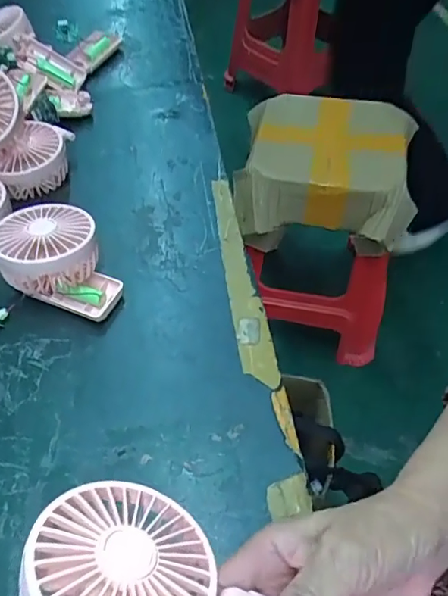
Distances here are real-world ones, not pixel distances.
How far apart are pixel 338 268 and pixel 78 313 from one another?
1.126 m

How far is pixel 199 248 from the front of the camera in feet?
1.623

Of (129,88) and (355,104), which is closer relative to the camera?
(129,88)

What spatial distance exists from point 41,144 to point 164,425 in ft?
1.105

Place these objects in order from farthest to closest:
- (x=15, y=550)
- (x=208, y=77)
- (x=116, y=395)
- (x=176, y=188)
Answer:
(x=208, y=77) > (x=176, y=188) > (x=116, y=395) > (x=15, y=550)

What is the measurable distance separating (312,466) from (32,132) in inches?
23.28

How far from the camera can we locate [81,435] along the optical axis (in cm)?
37.1

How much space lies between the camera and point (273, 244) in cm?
107.5

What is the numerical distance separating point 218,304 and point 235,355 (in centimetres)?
5.7

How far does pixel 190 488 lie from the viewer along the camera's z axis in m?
0.347

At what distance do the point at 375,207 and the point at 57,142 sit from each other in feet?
2.051

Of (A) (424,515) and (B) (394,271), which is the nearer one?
(A) (424,515)

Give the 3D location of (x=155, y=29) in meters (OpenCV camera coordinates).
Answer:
(-0.109, -0.415, 0.831)

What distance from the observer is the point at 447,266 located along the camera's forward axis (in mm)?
1464

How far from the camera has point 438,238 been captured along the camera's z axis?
56.37 inches

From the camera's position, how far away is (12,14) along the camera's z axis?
2.212 feet

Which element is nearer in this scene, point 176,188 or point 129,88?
point 176,188

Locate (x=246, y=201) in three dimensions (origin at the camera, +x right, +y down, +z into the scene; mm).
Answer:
(42, -187, 1029)

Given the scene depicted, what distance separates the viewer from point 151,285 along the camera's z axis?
1.546 feet

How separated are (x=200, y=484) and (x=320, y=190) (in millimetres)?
711

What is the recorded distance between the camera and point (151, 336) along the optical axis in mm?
437

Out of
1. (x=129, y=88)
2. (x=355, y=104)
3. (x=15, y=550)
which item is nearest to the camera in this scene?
(x=15, y=550)

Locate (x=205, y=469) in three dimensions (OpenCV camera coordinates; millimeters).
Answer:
(-13, 122, 357)
